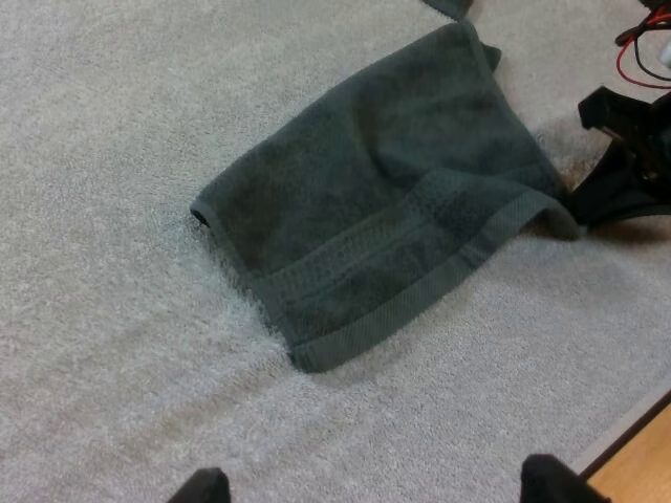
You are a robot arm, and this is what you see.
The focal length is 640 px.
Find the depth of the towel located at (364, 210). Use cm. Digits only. 41
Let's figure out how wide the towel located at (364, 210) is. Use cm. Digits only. 16
